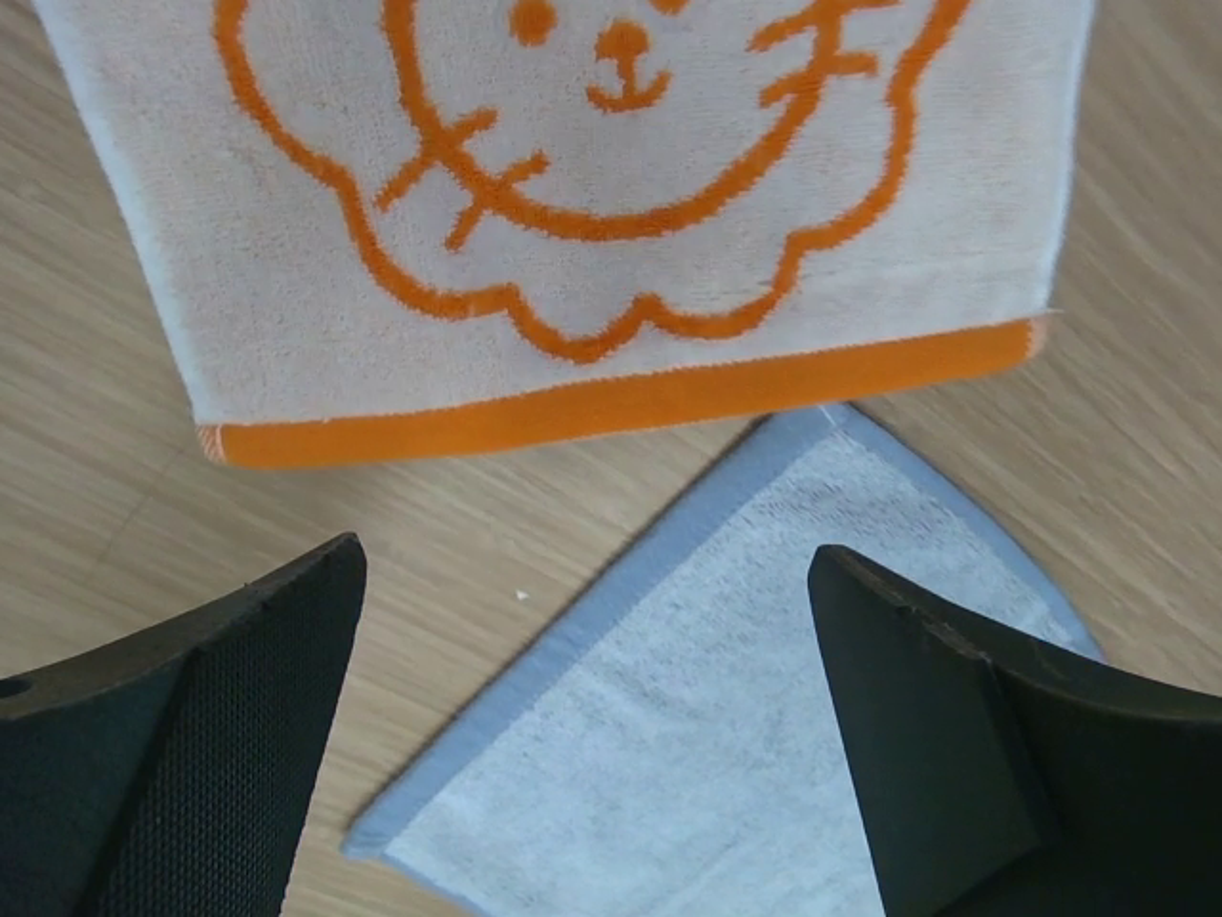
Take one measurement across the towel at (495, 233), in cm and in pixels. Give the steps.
Real size ≈ 23.6 cm
Endpoints: (132, 233), (1060, 233)
Size in pixels = 1060 − 132 = 928 px
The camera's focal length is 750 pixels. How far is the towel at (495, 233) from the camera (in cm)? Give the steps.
Distance from the camera = focal length × real size ÷ size in pixels = 750 × 23.6 ÷ 928 = 19.1 cm
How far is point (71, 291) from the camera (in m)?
0.186
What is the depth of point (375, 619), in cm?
23.8
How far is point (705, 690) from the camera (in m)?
0.265
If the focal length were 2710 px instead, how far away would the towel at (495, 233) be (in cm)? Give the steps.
Distance from the camera = focal length × real size ÷ size in pixels = 2710 × 23.6 ÷ 928 = 68.9 cm
